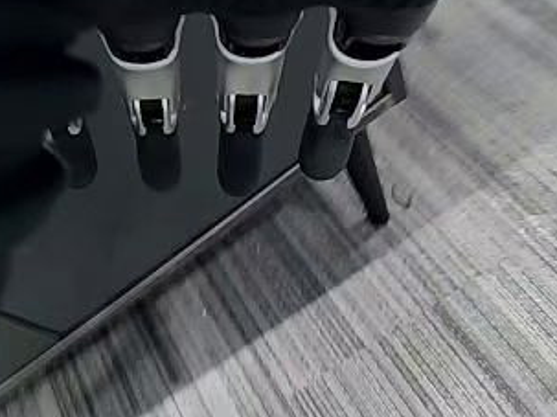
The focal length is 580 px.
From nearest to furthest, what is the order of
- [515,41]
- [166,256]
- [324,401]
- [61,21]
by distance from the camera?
[61,21]
[166,256]
[324,401]
[515,41]

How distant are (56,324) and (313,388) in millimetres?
329

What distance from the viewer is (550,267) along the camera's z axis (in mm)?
699

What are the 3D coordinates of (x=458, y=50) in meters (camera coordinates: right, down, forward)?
(0.230, -0.199, 0.873)

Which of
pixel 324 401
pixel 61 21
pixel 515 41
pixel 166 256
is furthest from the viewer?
pixel 515 41

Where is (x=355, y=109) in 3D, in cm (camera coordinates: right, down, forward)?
(1.7, -2.3, 15.0)

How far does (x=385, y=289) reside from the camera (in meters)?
0.734

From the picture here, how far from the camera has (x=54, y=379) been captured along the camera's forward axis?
2.638 ft

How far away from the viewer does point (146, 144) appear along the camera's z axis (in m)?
0.167

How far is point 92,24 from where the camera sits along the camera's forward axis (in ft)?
0.228

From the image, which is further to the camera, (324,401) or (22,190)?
(324,401)

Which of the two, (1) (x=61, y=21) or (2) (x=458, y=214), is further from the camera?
(2) (x=458, y=214)

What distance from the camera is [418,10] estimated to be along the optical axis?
10.4cm

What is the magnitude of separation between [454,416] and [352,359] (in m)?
0.128

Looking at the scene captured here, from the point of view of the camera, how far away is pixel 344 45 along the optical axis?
128mm

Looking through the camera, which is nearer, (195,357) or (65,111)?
(65,111)

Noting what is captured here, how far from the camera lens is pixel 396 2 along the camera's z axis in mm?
97

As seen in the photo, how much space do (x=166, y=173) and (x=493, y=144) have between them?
68.3 centimetres

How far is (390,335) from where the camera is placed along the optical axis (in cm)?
70.3

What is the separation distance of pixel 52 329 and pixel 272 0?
1.634 feet

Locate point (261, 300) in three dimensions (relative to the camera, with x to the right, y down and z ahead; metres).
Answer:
(-0.021, 0.120, 0.771)

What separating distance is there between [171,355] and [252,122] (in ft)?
2.133

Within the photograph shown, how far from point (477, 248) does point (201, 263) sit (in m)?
0.352
